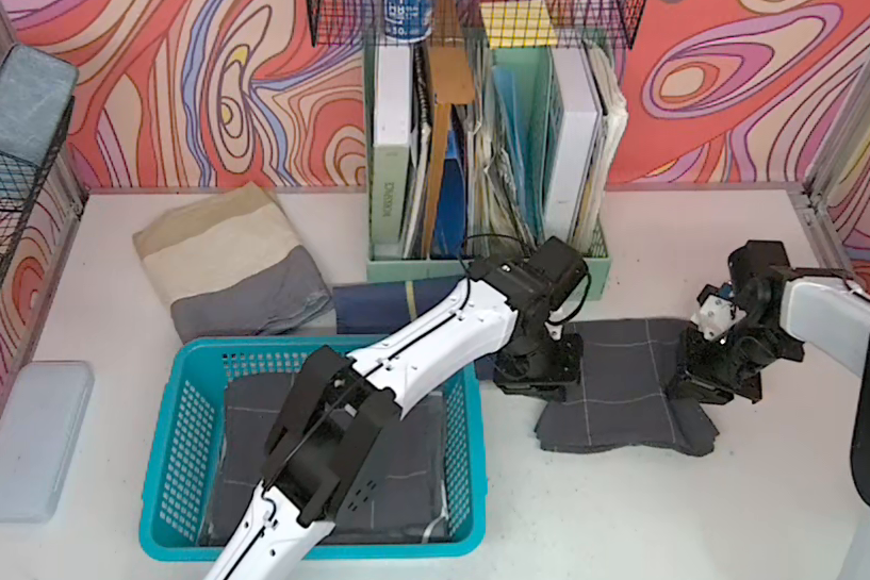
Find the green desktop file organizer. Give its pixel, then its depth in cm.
(485, 145), 95.6 cm
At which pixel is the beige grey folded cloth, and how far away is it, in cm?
(234, 262), 112.3 cm
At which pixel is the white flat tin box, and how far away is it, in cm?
(23, 474), 91.3 cm
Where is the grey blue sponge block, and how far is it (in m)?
(29, 103), 0.824 m
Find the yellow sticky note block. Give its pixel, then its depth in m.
(530, 25), 0.940 m
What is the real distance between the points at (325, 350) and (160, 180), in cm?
71.7
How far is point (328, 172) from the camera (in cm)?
124.9
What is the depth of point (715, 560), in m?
0.883
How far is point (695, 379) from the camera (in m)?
0.883
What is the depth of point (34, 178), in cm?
79.6
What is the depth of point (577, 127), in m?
0.957
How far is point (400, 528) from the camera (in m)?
0.859
